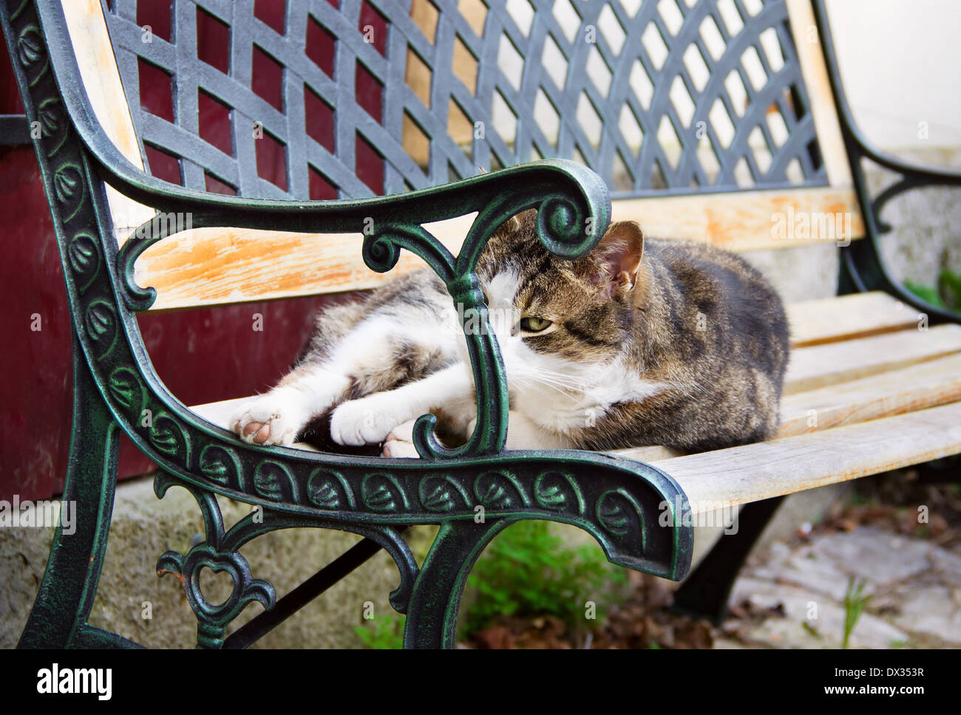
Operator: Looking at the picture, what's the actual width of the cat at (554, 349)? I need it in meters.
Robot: 0.219
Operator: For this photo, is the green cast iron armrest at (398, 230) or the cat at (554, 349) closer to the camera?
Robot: green cast iron armrest
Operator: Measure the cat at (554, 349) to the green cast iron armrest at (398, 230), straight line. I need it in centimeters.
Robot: 22.8
